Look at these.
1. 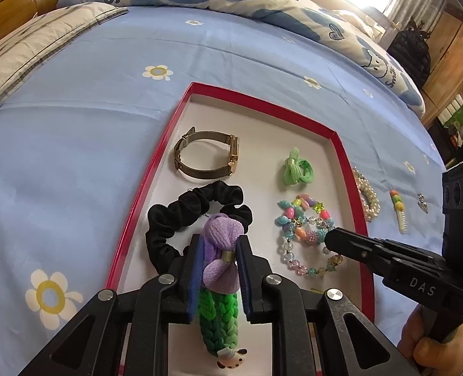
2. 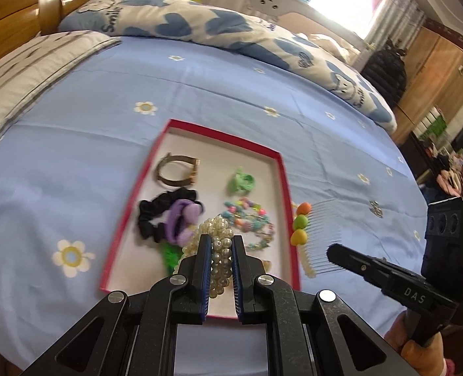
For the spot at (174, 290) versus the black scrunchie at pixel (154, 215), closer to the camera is the spot at (174, 290).
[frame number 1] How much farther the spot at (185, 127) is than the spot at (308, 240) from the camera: 1.3 inches.
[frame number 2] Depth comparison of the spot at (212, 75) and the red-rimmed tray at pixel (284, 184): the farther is the spot at (212, 75).
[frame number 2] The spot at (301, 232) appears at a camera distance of 7.8 inches.
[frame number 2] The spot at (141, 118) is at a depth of 13.1 inches.
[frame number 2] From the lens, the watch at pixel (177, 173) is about 11.5 inches away.
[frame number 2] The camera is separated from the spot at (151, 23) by 21.7 inches.
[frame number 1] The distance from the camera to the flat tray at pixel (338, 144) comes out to 9.9 inches.
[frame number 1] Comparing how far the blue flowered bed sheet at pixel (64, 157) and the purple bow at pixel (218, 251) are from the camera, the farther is the blue flowered bed sheet.
